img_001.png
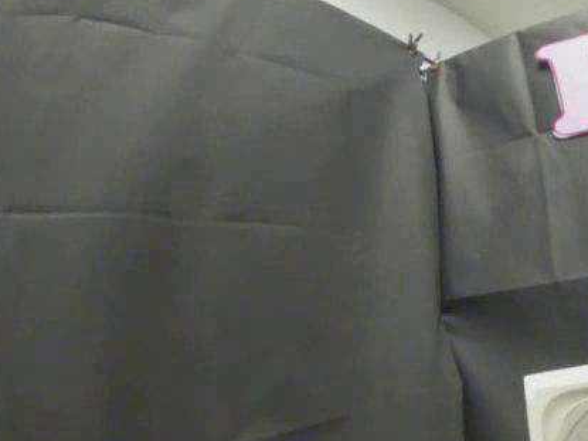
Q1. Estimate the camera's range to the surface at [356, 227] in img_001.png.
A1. 986 millimeters.

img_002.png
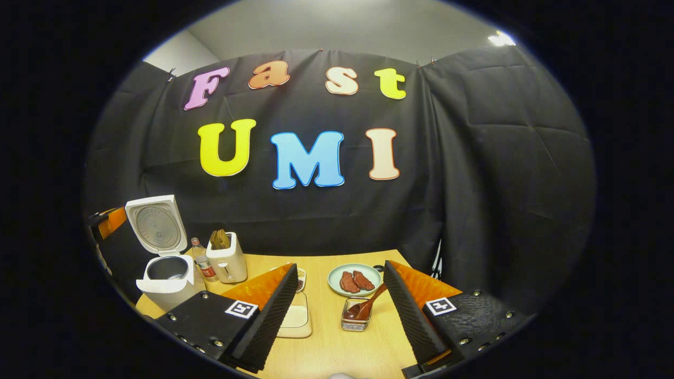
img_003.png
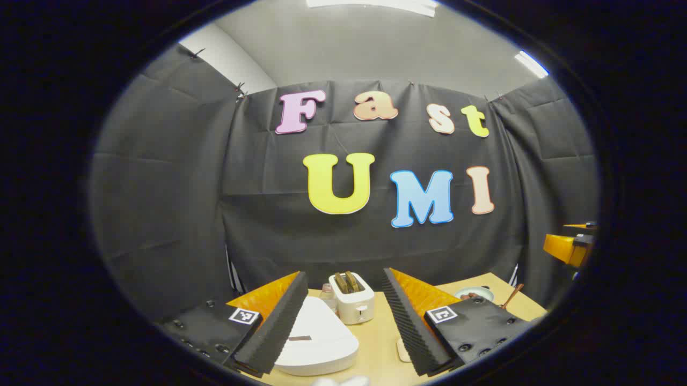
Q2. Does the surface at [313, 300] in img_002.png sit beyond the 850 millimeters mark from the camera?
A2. No.

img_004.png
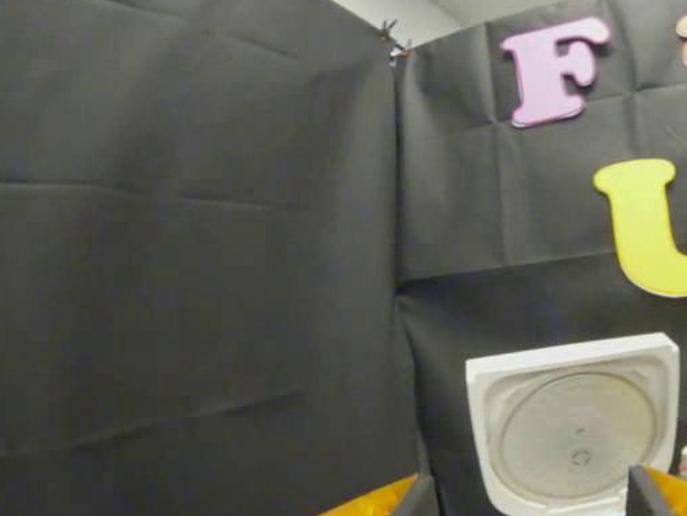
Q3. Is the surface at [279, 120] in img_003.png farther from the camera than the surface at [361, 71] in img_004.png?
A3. No.

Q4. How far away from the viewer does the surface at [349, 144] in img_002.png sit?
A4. 853 millimeters.

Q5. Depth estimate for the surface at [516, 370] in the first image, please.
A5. 877 millimeters.

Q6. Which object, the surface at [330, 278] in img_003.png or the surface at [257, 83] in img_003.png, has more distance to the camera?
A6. The surface at [257, 83] in img_003.png.

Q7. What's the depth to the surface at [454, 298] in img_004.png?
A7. 1017 millimeters.

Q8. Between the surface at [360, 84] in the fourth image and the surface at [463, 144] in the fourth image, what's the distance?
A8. 367 millimeters.

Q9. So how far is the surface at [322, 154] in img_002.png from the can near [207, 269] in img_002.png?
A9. 783 millimeters.

